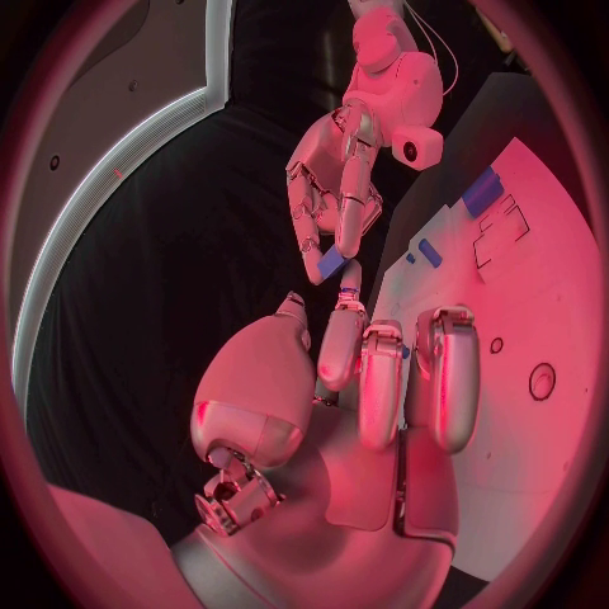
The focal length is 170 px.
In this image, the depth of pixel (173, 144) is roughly 87.3 centimetres.
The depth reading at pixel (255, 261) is 72.1 centimetres.
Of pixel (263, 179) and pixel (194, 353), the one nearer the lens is pixel (194, 353).
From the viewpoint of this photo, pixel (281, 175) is 88.8 centimetres away.
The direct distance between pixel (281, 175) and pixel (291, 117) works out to 54.5 centimetres.
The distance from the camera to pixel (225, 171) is 83.8 centimetres.
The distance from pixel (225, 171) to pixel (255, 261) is 55.6 centimetres.
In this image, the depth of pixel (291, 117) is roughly 100.6 centimetres.
